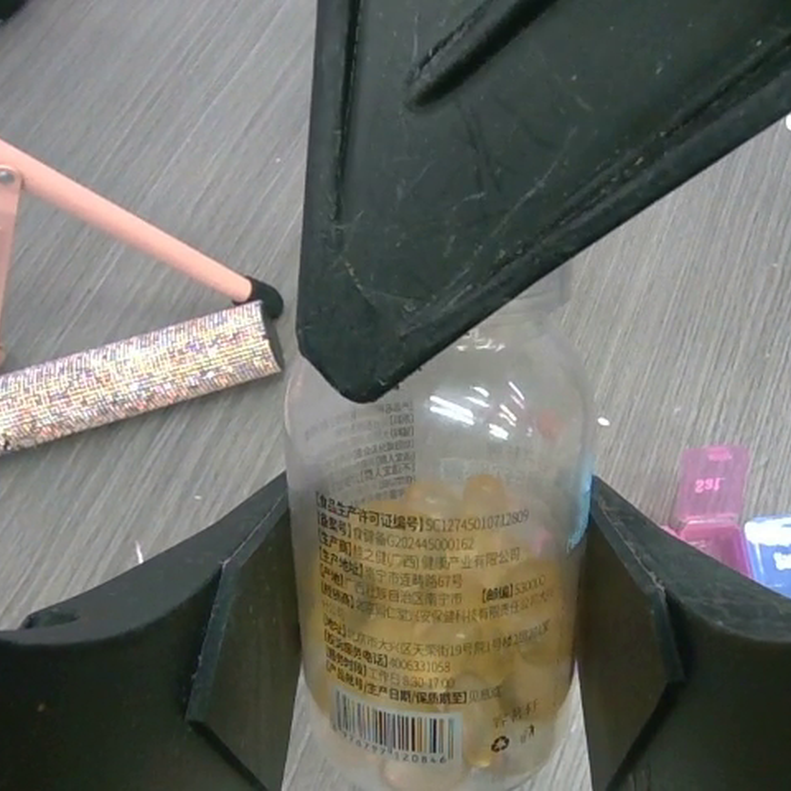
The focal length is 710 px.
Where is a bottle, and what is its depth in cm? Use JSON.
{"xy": [437, 473], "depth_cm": 9.8}
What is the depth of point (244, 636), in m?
0.09
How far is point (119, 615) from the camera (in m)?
0.07
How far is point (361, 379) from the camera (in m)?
0.09
